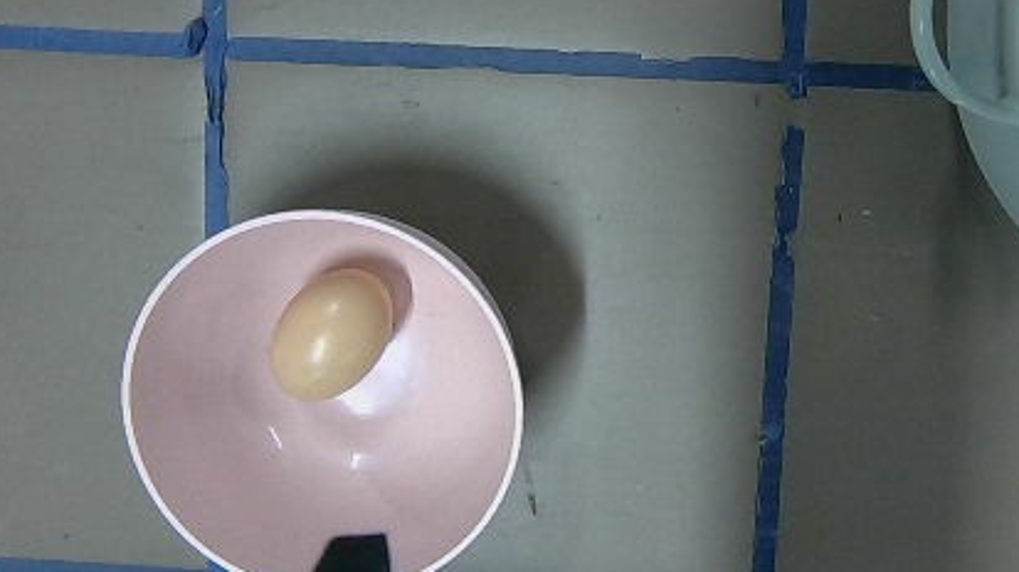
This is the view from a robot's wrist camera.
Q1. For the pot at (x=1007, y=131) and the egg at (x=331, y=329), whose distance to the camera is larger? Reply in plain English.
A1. Of the two, the pot at (x=1007, y=131) and the egg at (x=331, y=329), the farther is the egg.

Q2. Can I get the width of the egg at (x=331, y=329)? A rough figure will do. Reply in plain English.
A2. The egg at (x=331, y=329) is roughly 6 cm across.

